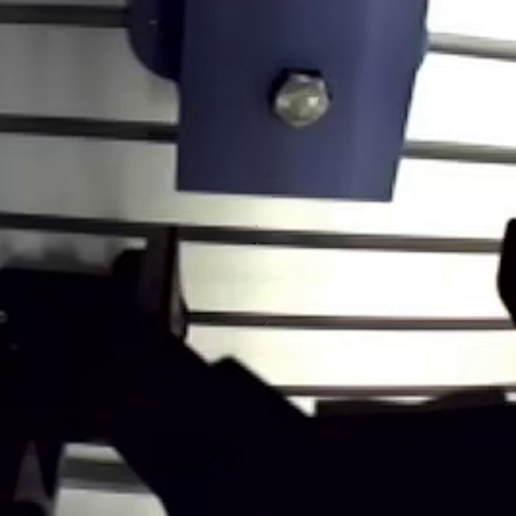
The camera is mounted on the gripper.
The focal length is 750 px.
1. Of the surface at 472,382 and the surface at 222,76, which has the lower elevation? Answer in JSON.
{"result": "surface at 472,382"}
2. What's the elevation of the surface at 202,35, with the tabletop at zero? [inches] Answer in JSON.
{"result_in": 2.8}
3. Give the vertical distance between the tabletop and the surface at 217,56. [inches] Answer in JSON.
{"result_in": 2.8}
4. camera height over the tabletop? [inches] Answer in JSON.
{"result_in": 11.2}
